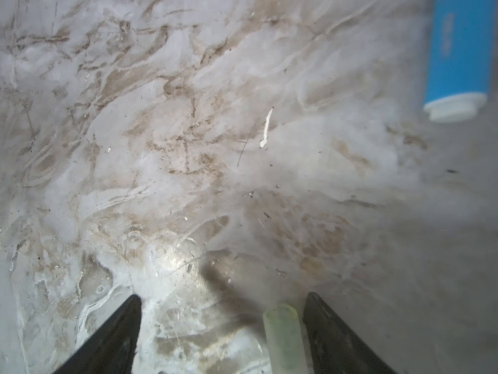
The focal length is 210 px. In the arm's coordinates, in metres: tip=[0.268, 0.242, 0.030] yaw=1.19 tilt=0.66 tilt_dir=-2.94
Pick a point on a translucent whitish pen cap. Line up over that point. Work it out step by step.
Translucent whitish pen cap: pixel (456, 108)
Spot straight below the gripper: (236, 291)
Error right in the picture ~ 0.085 m
Error up in the picture ~ 0.075 m
Picture right, in the arm's axes = (cos(yaw), sin(yaw)) = (cos(1.19), sin(1.19)) = (0.372, 0.928)
Picture up, in the arm's axes = (-sin(yaw), cos(yaw)) = (-0.928, 0.372)
Move = error right * picture right + error up * picture up = 0.085 * (0.372, 0.928) + 0.075 * (-0.928, 0.372) = (-0.038, 0.107) m
Target = tip + move = (0.268, 0.242) + (-0.038, 0.107) = (0.230, 0.349) m
Distance to move = sqrt((-0.038)**2 + 0.107**2) = 0.114 m
Lined up before moving (within 0.02 m)? 0.114 >= 0.02, so no
